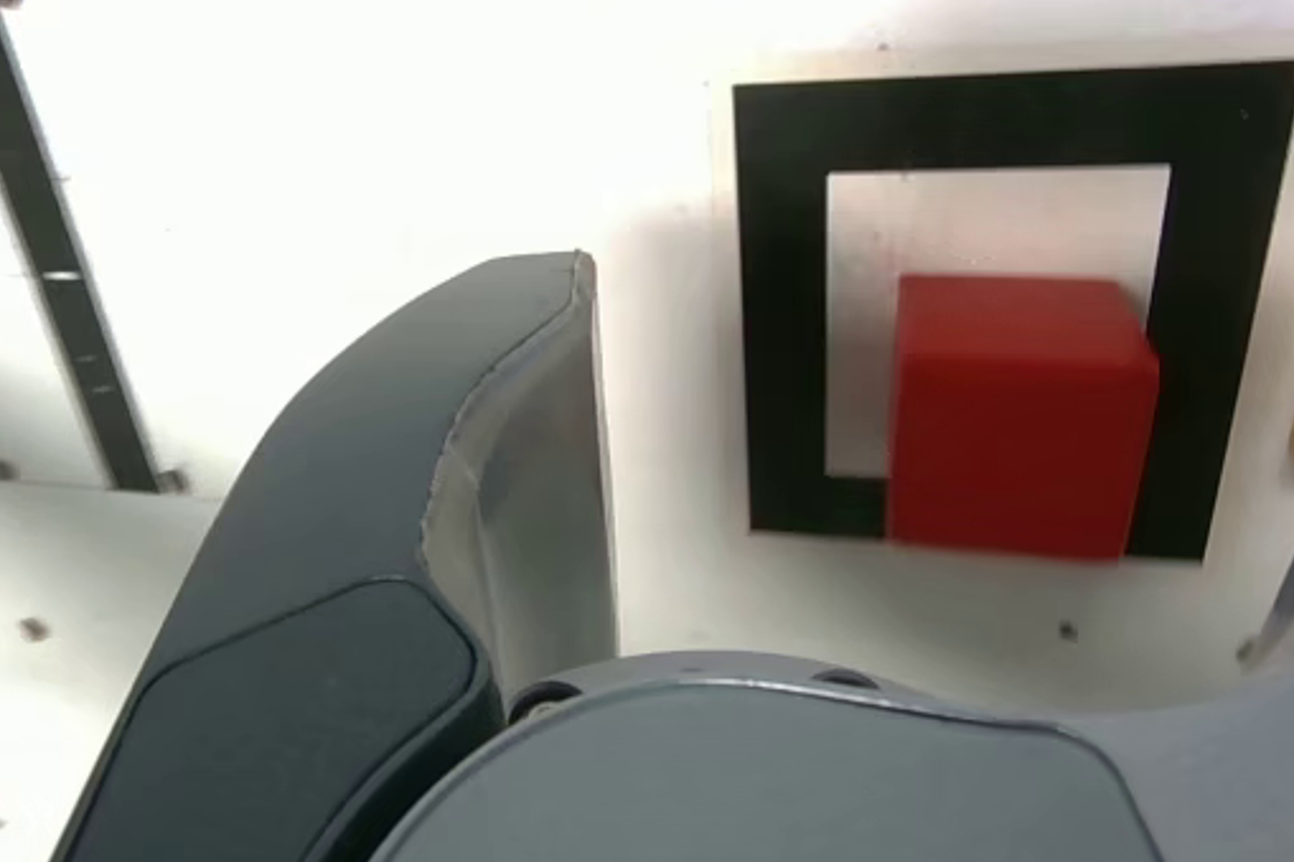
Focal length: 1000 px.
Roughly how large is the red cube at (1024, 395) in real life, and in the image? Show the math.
True span ≈ 5.2 cm
Endpoints: (1017, 550), (1031, 278)
Span in the image = sqrt((1031 - 1017)^2 + (550 - 278)^2) = 272 px
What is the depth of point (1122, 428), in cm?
16.5
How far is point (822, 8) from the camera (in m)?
0.184
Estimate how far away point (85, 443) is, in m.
0.289
